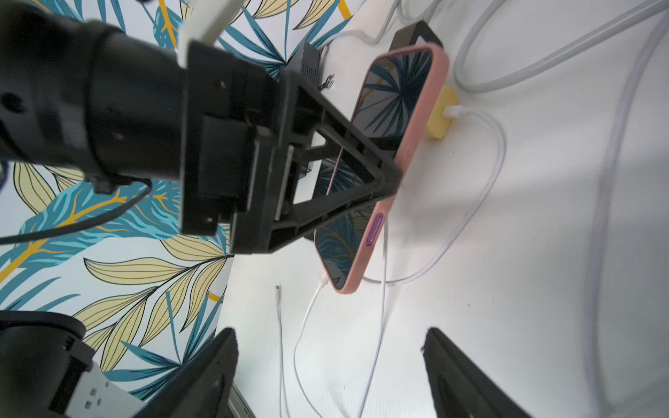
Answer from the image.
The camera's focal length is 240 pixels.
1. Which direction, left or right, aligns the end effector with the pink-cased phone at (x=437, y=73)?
right
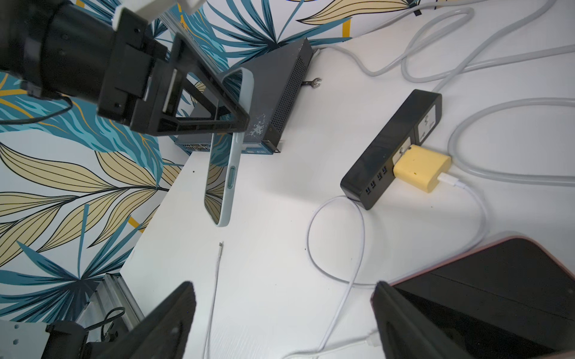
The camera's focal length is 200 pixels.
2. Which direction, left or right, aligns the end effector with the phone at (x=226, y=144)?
left
